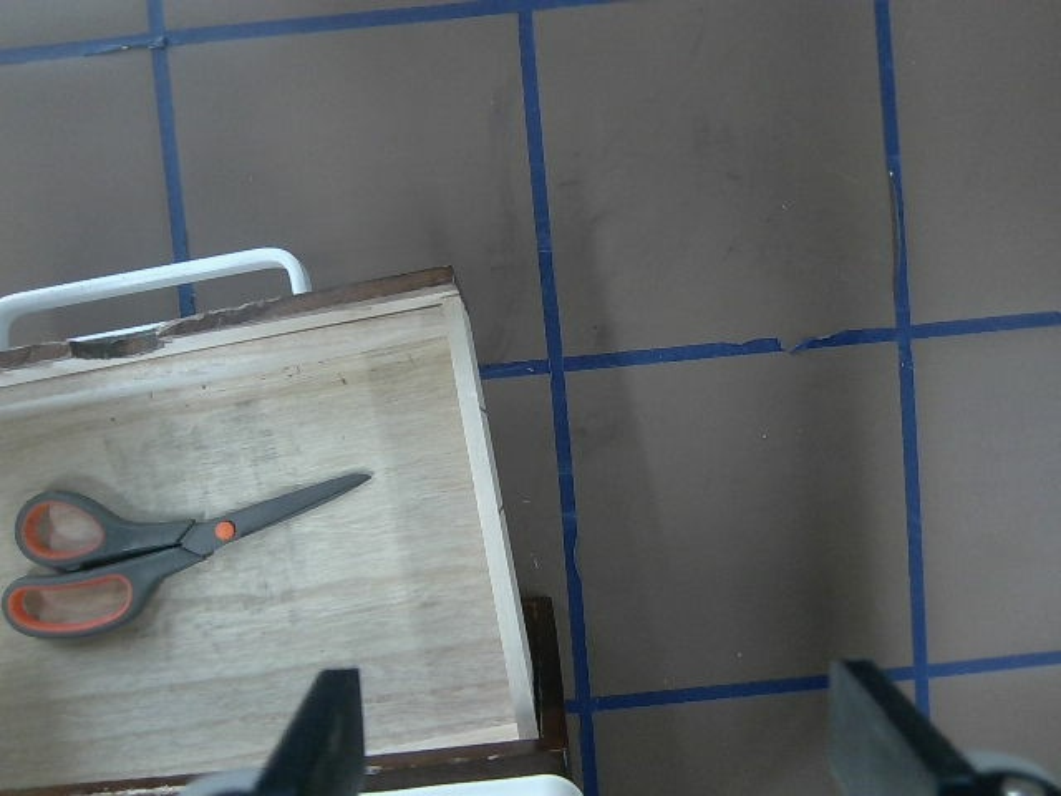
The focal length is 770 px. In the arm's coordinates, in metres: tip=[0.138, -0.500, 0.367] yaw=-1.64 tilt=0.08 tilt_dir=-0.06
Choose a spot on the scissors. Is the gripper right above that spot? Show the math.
Scissors: pixel (111, 563)
Going straight down, the gripper lands at: (554, 475)
Error right in the image ≈ -0.237 m
Error up in the image ≈ -0.029 m
Image right, in the arm's axes = (cos(yaw), sin(yaw)) = (cos(-1.64), sin(-1.64)) = (-0.069, -0.998)
Image up, in the arm's axes = (-sin(yaw), cos(yaw)) = (0.998, -0.069)
Move = error right · image right + error up · image up = -0.237 · (-0.069, -0.998) + (-0.029) · (0.998, -0.069) = (-0.013, 0.239) m
New position = tip + move = (0.138, -0.500) + (-0.013, 0.239) = (0.125, -0.261) m
Distance to move = √((-0.013)² + 0.239²) = 0.239 m
Lined up (within 0.02 m)? 0.239 ≥ 0.02, so no
